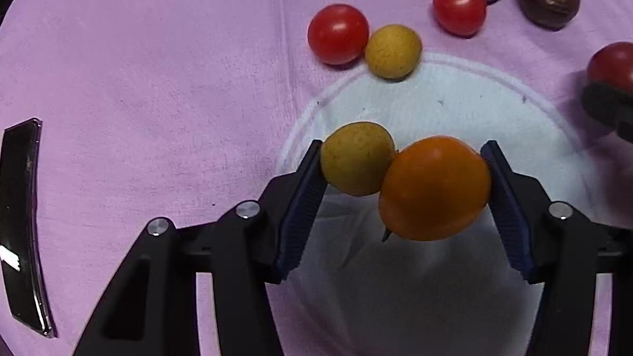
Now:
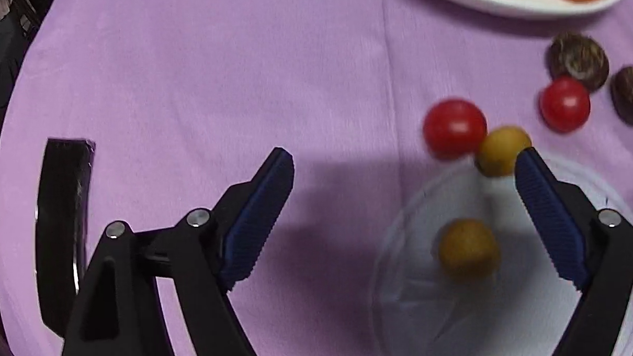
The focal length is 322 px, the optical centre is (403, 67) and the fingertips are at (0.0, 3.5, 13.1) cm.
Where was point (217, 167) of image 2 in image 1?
[135, 109]
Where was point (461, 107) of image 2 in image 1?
[342, 10]
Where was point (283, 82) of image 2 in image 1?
[192, 27]
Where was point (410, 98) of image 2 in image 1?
[301, 19]
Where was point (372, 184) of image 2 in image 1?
[267, 101]
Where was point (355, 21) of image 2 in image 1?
out of view
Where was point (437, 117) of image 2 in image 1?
[319, 22]
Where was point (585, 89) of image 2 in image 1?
out of view
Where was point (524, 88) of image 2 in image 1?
[418, 0]
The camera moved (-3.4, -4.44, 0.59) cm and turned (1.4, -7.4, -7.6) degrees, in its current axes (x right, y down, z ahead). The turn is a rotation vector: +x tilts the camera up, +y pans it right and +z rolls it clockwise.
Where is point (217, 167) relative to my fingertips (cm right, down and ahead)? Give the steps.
In image 1: (135, 109)
Lens distortion: too large to triangulate
Depth by eye ≈ 14.6 cm
Right of the camera ≈ -10.0 cm
Down from the camera ≈ 5.4 cm
From the fingertips = (right, down, depth) - fingertips = (-10.0, 5.4, 14.6) - (0.0, 3.5, 13.1) = (-10.0, 1.9, 1.5) cm
Would closing now pinch that exact spot? no
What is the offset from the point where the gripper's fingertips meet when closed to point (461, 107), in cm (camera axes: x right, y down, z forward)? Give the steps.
In image 1: (342, 10)
Lens distortion: small
With the camera's turn undone = (342, 10) rotated by (-1.4, 7.4, 7.6) degrees = (392, 14)
Shift in y = 14 - 107 = -93 px
Pixels from centre = 14 - 67 = -53 px
Depth = (focal length · move down - pixels from centre · move ahead) / shift = (322 · (-4.44) - (-53) · 0.59) / (-93) = (-1429.68 - (-31.27)) / (-93) = -1398.41 / (-93) = 15.0 cm
Right of the camera = (x - centre x) · depth / focal length = (461 - 403) · 15.0 / 322 = 2.7 cm
Down from the camera = (y - centre y) · depth / focal length = (107 - 67) · 15.0 / 322 = 1.9 cm
From the fingertips = (right, down, depth) - fingertips = (2.7, 1.9, 15.0) - (0.0, 3.5, 13.1) = (2.7, -1.6, 1.9) cm
Would closing now pinch that exact spot? no
